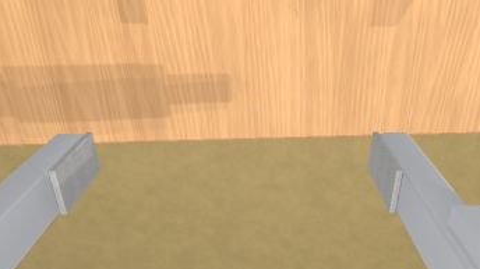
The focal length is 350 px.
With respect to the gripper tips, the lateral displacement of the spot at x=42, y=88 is 0.11 m left.
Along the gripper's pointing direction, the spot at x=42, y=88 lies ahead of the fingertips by 0.07 m.
